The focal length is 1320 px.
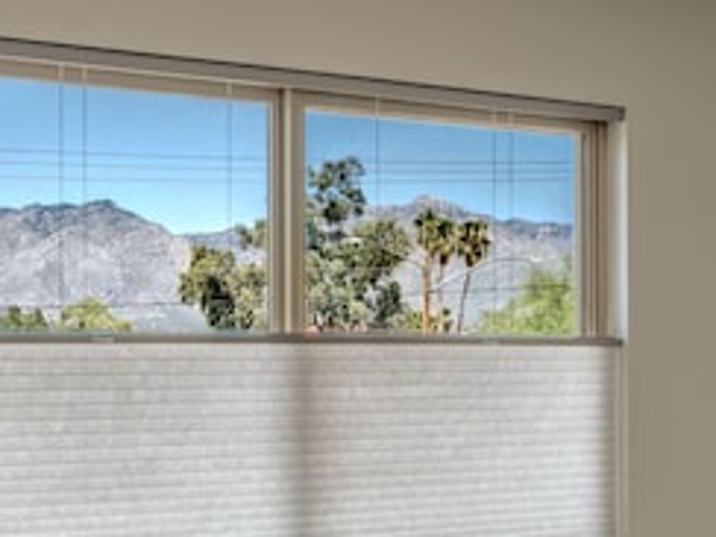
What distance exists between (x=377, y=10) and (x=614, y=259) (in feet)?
3.11

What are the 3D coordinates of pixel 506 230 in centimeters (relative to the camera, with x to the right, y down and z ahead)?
(38, -10, 346)

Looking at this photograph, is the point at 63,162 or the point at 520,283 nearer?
the point at 63,162

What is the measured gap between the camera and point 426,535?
10.6 feet

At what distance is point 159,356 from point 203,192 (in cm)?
39

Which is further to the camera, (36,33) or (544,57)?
(544,57)

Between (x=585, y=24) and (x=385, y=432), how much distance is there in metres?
1.21

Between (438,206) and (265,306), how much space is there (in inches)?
21.9

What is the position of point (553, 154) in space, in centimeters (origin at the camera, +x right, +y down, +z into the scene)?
(52, -30, 356)

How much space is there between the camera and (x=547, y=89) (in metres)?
3.46

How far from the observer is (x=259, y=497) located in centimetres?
302

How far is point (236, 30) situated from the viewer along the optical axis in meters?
3.01

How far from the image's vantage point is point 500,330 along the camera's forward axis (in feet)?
11.3

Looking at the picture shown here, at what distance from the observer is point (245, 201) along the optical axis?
3.08 m

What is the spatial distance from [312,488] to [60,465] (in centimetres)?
61

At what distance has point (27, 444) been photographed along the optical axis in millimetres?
2749

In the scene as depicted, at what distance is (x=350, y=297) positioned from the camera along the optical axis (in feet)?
10.5

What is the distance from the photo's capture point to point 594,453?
351 cm

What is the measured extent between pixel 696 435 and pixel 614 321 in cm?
41

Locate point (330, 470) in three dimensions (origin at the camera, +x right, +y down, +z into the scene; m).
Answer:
(-0.07, 0.48, 3.11)
